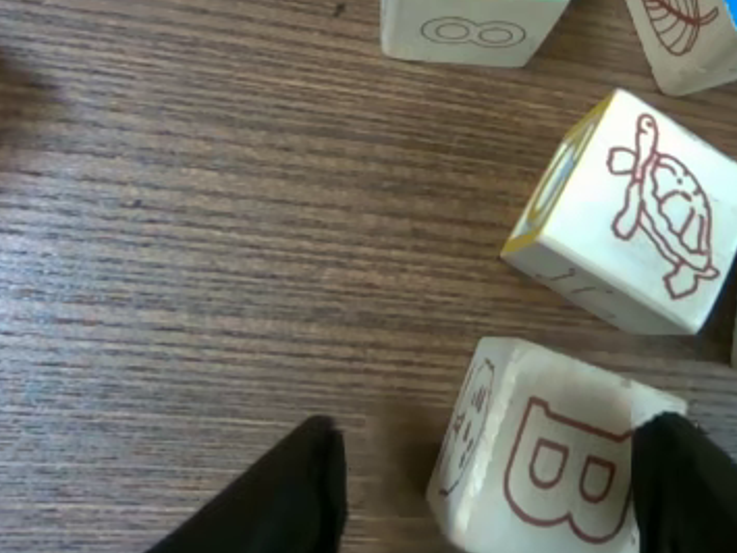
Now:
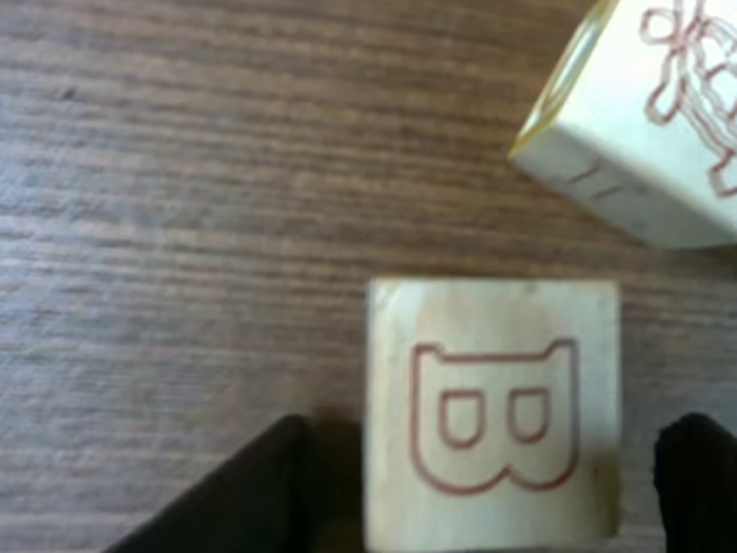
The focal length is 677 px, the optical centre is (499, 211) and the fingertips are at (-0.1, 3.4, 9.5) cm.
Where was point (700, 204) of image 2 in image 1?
[657, 305]
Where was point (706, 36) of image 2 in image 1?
[660, 167]
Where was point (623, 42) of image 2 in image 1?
[594, 173]
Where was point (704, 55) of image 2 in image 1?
[658, 183]
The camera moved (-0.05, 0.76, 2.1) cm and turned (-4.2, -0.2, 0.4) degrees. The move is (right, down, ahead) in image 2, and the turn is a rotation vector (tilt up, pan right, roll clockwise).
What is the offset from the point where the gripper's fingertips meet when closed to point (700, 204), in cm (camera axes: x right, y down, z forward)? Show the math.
Match in image 1: (657, 305)
Lens distortion: small
Without the rotation = (657, 305) rotated by (4.2, 0.2, -0.4) degrees = (659, 254)
Shift in y = 254 - 204 = 50 px
Pixels from centre = 254 - 211 = 43 px
Depth = (focal length * move down - pixels from centre * move ahead) / shift = (677 * 0.76 - 43 * 2.1) / 50 = (514.52 - 90.3) / 50 = 424.22 / 50 = 8.5 cm
Right of the camera = (x - centre x) * depth / focal length = (700 - 499) * 8.5 / 677 = 2.5 cm
Down from the camera = (y - centre y) * depth / focal length = (204 - 211) * 8.5 / 677 = -0.1 cm
From the fingertips = (right, down, depth) - fingertips = (2.5, -0.1, 8.5) - (-0.1, 3.4, 9.5) = (2.6, -3.5, -1.0) cm
Between the fingers? no
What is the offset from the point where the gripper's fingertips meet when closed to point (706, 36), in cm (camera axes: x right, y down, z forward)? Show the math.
Match in image 1: (660, 167)
Lens distortion: small
Without the rotation = (660, 167) rotated by (4.2, 0.2, -0.4) degrees = (663, 116)
Shift in y = 116 - 36 = 80 px
Pixels from centre = 116 - 211 = -95 px
Depth = (focal length * move down - pixels from centre * move ahead) / shift = (677 * 0.76 - (-95) * 2.1) / 80 = (514.52 - (-199.5)) / 80 = 714.02 / 80 = 8.9 cm
Right of the camera = (x - centre x) * depth / focal length = (706 - 499) * 8.9 / 677 = 2.7 cm
Down from the camera = (y - centre y) * depth / focal length = (36 - 211) * 8.9 / 677 = -2.3 cm
From the fingertips = (right, down, depth) - fingertips = (2.7, -2.3, 8.9) - (-0.1, 3.4, 9.5) = (2.8, -5.7, -0.6) cm
Between the fingers? no
